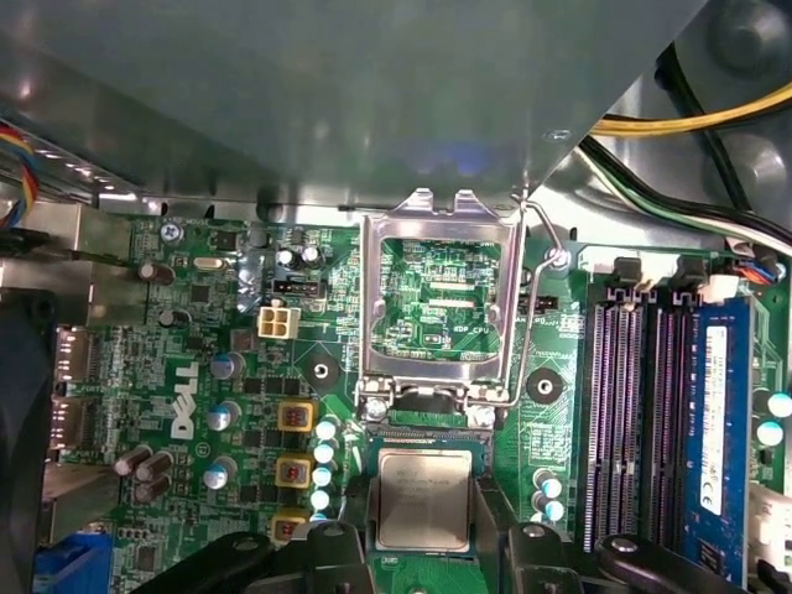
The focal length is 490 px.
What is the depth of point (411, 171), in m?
0.131
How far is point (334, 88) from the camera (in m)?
0.087
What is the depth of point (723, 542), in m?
0.134
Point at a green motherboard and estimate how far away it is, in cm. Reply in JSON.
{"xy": [209, 408], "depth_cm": 16.3}
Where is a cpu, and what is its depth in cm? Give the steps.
Position in the image: (423, 499)
Edges: (421, 550), (425, 449)
Apparent span = √((425 - 421)² + (550 - 449)²) = 101 px
Physical span ≈ 3.3 cm
Distance = focal length · physical span / apparent span = 490 · 3.3 / 101 = 16.0 cm
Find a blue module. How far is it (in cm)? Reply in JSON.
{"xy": [718, 432], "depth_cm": 13.9}
